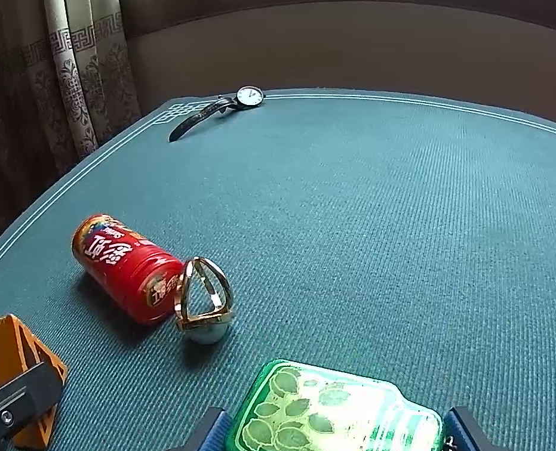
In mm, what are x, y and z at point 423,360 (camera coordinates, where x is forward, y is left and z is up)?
(128, -56, -51)

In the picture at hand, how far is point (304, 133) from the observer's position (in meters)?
0.324

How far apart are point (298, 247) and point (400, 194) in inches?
3.06

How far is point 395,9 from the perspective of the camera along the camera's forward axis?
1.610ft

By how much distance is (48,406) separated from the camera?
0.391 ft

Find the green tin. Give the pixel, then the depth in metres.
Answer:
(334, 432), 0.091 metres

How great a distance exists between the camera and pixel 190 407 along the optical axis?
0.420 ft

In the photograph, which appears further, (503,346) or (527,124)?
(527,124)

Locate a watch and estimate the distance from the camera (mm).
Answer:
[224,107], 401 mm

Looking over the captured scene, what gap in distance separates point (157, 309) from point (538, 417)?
0.550 feet

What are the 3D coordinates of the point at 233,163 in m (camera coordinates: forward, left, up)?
(0.293, 0.036, 0.051)

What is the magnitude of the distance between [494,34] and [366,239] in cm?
48.4

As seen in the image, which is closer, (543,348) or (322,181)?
(543,348)

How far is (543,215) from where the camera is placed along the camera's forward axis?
19.4 centimetres

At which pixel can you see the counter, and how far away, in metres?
(457, 252), 0.174 metres

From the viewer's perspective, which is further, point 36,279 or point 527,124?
point 527,124

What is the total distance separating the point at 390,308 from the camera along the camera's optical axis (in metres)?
0.151

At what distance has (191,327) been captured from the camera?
0.143 m

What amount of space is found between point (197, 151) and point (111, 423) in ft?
0.825

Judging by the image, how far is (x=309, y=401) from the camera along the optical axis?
0.331 feet
